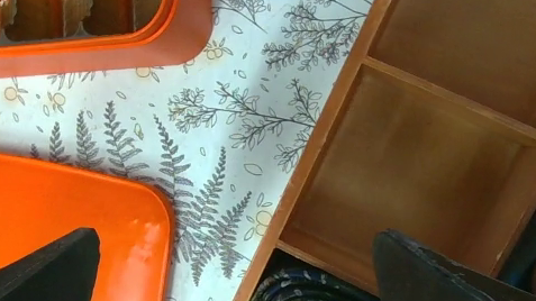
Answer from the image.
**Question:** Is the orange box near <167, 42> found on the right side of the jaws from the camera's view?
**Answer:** No

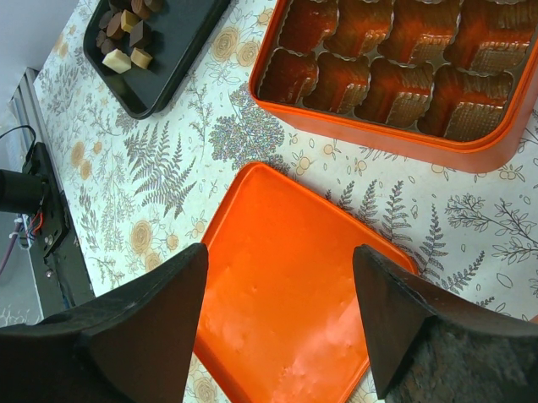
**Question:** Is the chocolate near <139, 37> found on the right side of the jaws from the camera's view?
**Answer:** No

